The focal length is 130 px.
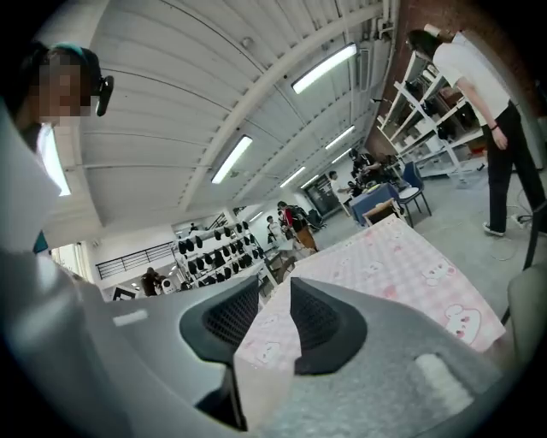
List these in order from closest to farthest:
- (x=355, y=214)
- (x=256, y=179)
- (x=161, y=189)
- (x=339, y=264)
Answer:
(x=339, y=264), (x=355, y=214), (x=161, y=189), (x=256, y=179)

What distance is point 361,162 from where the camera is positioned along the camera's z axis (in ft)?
6.75

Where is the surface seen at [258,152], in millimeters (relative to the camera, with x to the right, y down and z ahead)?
(-378, -1474, 2958)

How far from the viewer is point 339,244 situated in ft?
2.41

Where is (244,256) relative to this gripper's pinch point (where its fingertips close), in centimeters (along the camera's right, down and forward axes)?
(-72.1, 101.3, 298.1)

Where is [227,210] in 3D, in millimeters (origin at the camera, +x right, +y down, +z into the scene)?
(-1524, -112, 4111)

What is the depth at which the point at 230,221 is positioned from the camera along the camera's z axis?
4126 millimetres

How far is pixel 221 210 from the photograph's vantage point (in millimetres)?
4154

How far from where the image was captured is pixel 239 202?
4.64 m

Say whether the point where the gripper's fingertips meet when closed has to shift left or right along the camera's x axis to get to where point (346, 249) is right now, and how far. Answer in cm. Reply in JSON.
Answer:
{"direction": "right", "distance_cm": 41.1}

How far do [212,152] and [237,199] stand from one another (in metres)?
2.59

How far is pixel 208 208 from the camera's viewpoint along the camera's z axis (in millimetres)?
3602

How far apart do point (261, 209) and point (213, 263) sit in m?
3.03

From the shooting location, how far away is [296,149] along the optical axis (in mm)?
3678

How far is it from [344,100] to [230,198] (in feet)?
14.64

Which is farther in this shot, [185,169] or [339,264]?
[185,169]

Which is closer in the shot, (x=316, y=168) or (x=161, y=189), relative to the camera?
(x=161, y=189)

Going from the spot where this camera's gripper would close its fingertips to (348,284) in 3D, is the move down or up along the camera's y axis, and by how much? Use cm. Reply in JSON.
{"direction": "down", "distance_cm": 20.1}

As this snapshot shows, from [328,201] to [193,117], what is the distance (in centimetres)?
520.6

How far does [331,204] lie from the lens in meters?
5.18

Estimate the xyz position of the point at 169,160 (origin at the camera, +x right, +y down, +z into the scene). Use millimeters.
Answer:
(-1719, -872, 1699)

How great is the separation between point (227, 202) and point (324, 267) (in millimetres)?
4132

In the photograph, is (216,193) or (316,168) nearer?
(216,193)

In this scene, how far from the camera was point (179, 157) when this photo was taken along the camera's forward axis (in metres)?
1.79

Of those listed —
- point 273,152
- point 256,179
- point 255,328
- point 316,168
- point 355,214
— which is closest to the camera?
point 255,328

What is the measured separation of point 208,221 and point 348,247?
6648 millimetres

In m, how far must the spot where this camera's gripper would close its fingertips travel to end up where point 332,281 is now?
0.50
